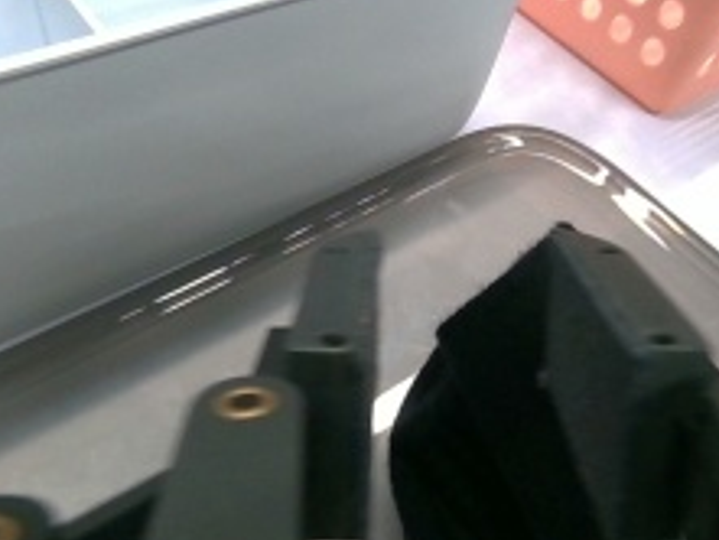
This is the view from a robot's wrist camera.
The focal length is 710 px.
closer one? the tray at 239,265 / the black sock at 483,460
the black sock
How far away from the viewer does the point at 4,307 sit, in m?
0.152 m
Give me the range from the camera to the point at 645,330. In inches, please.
2.8 in
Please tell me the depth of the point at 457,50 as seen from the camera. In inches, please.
7.3 in
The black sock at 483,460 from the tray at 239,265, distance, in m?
0.097 m
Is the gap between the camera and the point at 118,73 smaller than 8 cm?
no
